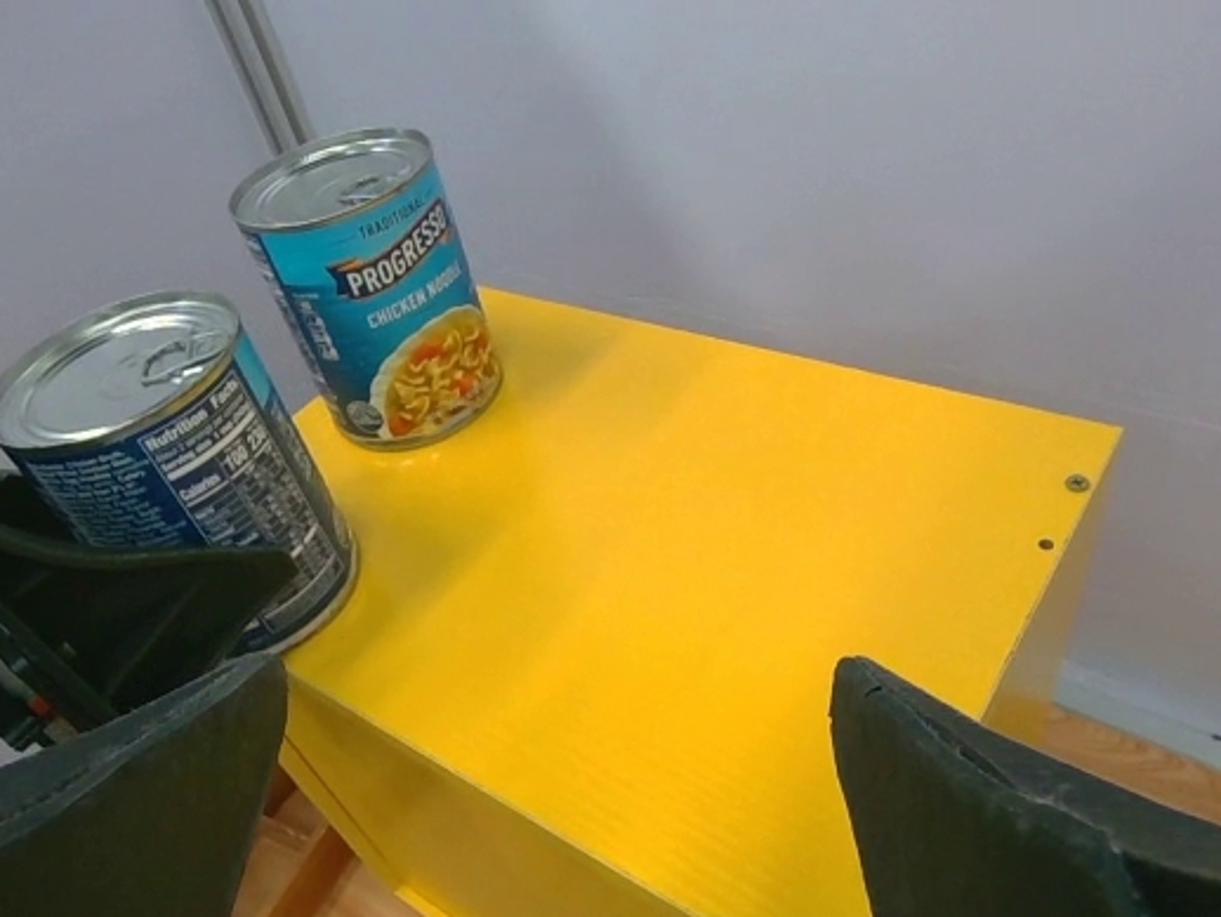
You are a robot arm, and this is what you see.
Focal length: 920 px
(1) What's the biggest dimension of the Progresso Chicken Noodle can seen at (347, 225), in millimeters? A rough figure will do. Tell me briefly.
Solution: around 137 mm
(2) Measured side to side, is the Progresso Chicken Noodle can seen at (347, 225) larger than 40 mm?
Solution: Yes.
(3) Compute the depth of the silver-topped can seen at (142, 418) in camera coordinates. Use millimeters. A rough figure will do. Tell me briefly.
Solution: Around 270 mm.
